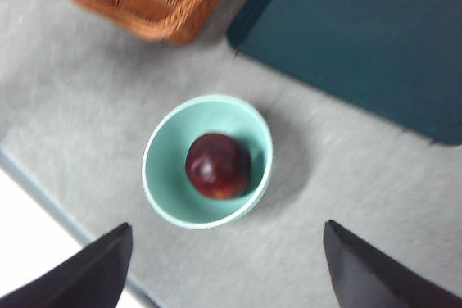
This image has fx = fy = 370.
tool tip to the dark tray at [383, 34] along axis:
267 millimetres.
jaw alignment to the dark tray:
Right 150 millimetres and up 42 millimetres.
